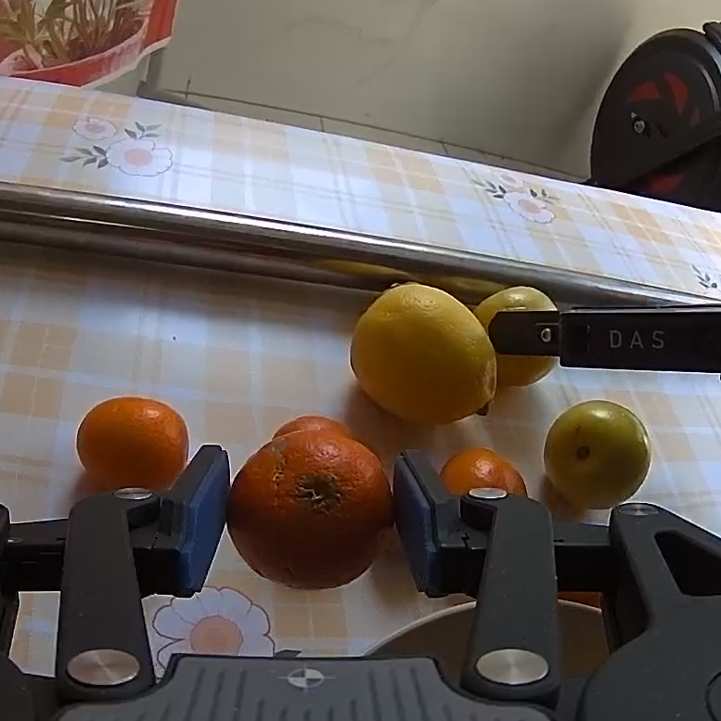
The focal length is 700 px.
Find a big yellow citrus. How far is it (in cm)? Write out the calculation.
Pixel: (422, 354)
Edges: (392, 288), (449, 423)
Apparent span = √((449 - 392)² + (423 - 288)²) = 147 px
Actual span ≈ 6.0 cm
Distance from the camera = focal length · actual span / apparent span = 700 · 6.0 / 147 = 28.6 cm
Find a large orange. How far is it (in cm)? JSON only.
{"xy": [310, 507], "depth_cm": 13.3}
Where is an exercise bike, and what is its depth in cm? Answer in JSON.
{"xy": [691, 117], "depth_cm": 111.9}
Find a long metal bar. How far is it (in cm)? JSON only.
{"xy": [41, 210], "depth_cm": 29.6}
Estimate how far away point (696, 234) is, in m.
0.53
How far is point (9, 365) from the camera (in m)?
0.26
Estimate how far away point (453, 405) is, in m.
0.27
